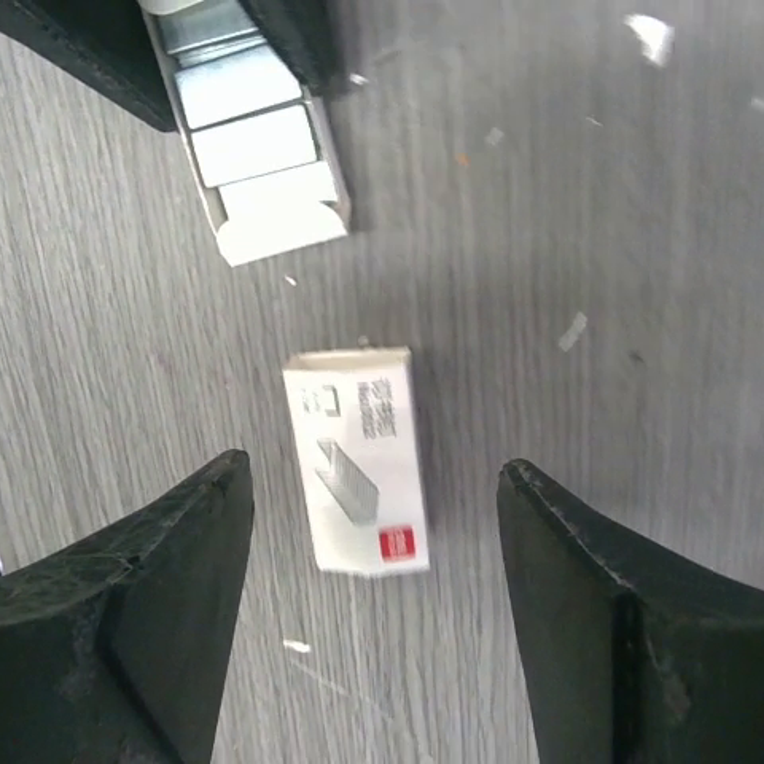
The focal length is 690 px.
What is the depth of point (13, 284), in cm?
18.5
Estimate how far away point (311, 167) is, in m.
0.151
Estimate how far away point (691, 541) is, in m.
0.178
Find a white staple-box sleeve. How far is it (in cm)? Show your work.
Position in the image: (357, 462)
Opposite edges: (345, 351), (367, 575)
Size in pixels = √((367 − 345)² + (575 − 351)²) = 225 px
True size ≈ 5.7 cm
Depth = focal length × true size ÷ size in pixels = 690 × 5.7 ÷ 225 = 17.5 cm
